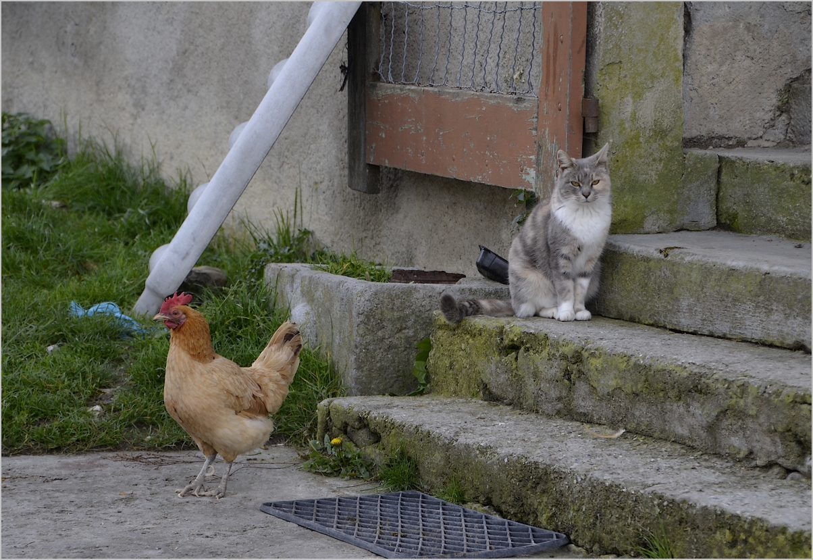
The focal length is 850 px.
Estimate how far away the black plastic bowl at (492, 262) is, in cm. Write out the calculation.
Edges: (475, 263), (508, 283)
Real size ≈ 21.0 cm
Apparent size = √((508 − 475)² + (283 − 263)²) = 39 px
Depth = focal length × real size / apparent size = 850 × 21.0 / 39 = 457.7 cm
